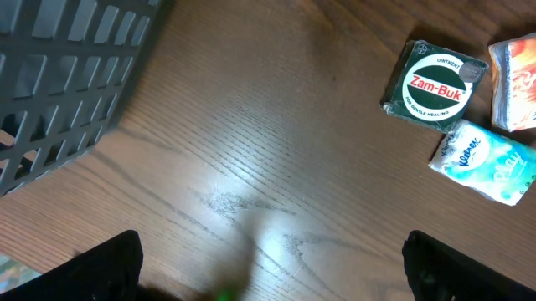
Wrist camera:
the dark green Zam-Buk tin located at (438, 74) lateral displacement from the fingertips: 14.2 centimetres to the right.
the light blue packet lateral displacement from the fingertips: 18.8 centimetres to the right.
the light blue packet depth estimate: 23.2 centimetres.
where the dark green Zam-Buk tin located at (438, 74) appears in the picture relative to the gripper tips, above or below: Above.
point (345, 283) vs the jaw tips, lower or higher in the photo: Lower.
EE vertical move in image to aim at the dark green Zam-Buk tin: Up.
